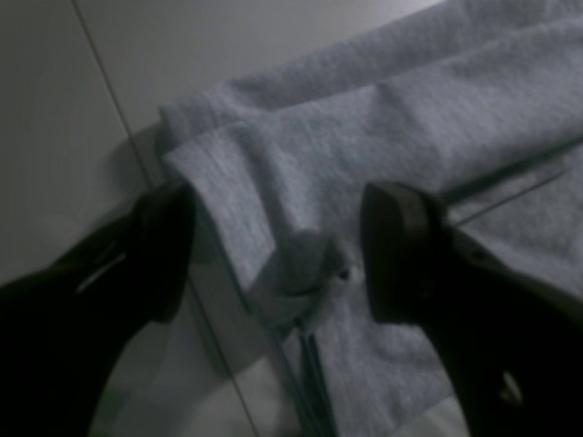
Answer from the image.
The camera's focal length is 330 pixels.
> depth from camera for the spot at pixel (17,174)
about 13.2 cm
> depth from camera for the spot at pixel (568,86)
about 18.3 cm
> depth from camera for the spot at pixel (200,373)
about 15.4 cm
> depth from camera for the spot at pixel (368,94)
about 15.3 cm
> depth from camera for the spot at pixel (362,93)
about 15.4 cm
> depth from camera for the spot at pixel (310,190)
about 12.9 cm
